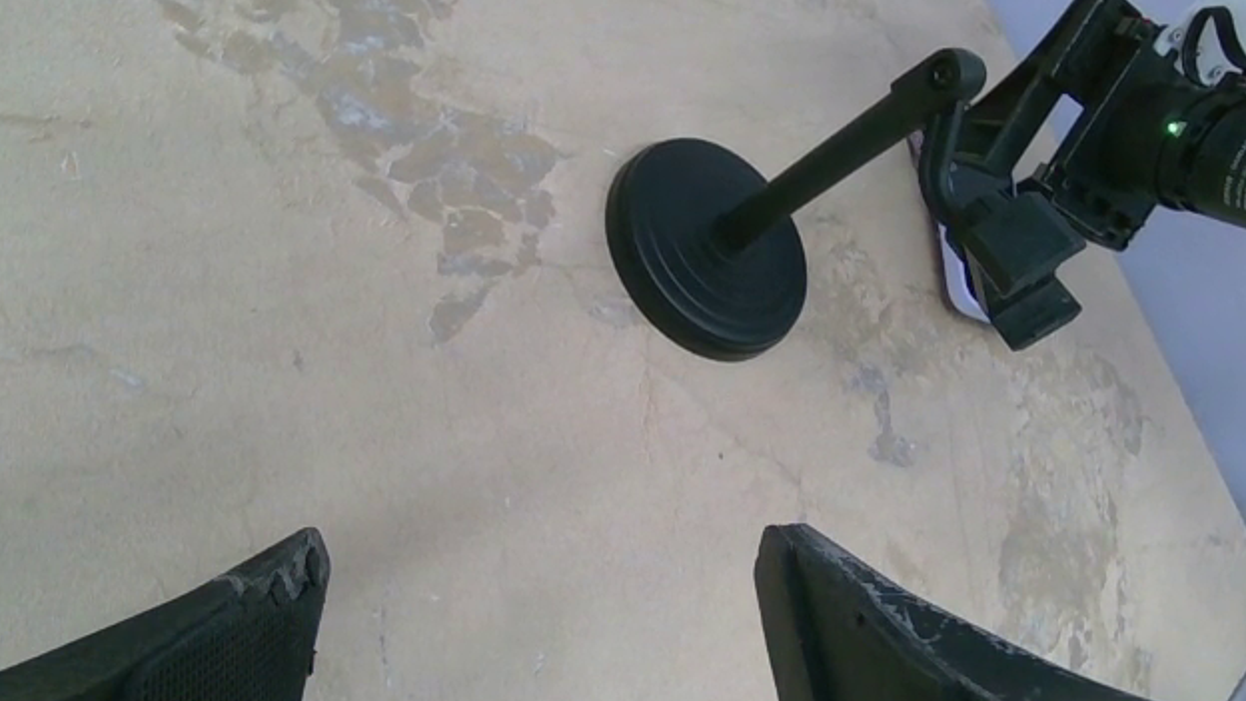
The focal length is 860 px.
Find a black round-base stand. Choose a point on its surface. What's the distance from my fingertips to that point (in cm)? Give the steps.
Where the fingertips would meet: pixel (558, 545), depth: about 14.8 cm
Black round-base stand: pixel (717, 292), depth: about 39.2 cm
Ahead = object depth - fingertip depth = 39.2 - 14.8 = 24.4 cm
Right of the fingertips: about 6.0 cm
Down from the fingertips: about -7.4 cm
Total distance = sqrt(ahead^2 + right^2 + down^2) = sqrt(24.4^2 + 6.0^2 + (-7.4)^2) = 26.2 cm
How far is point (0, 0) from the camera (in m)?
0.280
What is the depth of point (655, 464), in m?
0.365
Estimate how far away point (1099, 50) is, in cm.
39.6
